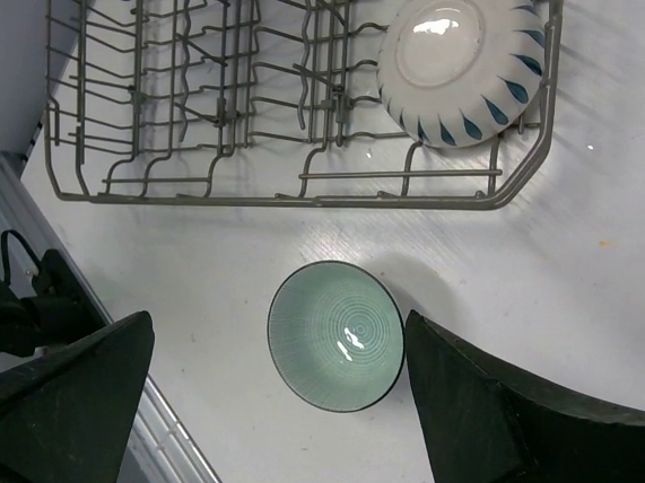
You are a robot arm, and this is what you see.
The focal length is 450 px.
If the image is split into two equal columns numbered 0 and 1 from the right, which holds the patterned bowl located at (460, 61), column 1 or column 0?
column 0
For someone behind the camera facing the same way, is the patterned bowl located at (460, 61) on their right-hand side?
yes
